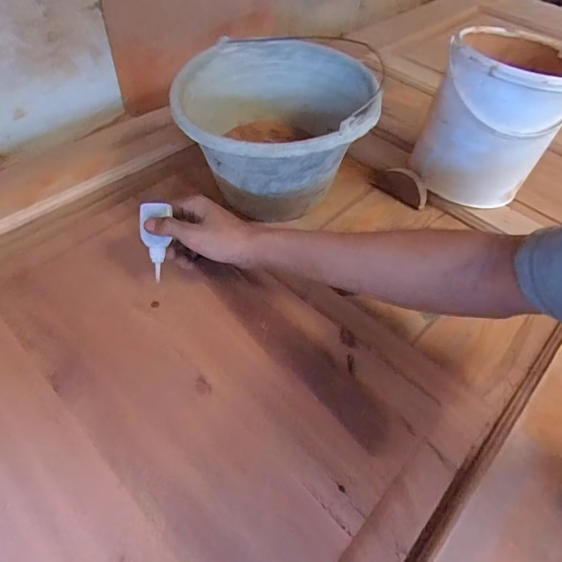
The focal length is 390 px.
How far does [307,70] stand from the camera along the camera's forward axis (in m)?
0.566

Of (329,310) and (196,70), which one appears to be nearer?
(329,310)

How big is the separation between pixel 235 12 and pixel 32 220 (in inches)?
28.73

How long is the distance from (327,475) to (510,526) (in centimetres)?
16.1

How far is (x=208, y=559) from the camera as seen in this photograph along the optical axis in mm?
304

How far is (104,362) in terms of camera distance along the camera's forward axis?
0.400m

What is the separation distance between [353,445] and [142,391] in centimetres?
20.9

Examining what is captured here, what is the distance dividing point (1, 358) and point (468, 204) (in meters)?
0.629

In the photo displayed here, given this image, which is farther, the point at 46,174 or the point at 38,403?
the point at 46,174

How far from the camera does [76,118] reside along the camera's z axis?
78.3cm

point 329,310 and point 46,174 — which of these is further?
point 46,174

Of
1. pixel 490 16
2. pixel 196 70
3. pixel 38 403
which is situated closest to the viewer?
pixel 38 403

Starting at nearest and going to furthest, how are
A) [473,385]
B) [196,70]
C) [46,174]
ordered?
[473,385] < [196,70] < [46,174]

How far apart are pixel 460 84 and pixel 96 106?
2.257ft

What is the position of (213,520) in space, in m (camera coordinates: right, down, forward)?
(-0.055, 0.195, 0.319)

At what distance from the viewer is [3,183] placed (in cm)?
57.0

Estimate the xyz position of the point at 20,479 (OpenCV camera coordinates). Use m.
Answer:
(-0.219, 0.166, 0.328)

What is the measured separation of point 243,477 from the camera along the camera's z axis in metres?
0.341

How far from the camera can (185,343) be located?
419 millimetres

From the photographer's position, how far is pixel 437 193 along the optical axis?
600 mm

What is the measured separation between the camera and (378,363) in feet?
1.365

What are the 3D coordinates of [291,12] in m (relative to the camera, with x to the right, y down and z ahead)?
(0.028, -0.719, 1.047)

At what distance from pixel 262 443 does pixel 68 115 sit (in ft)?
2.459
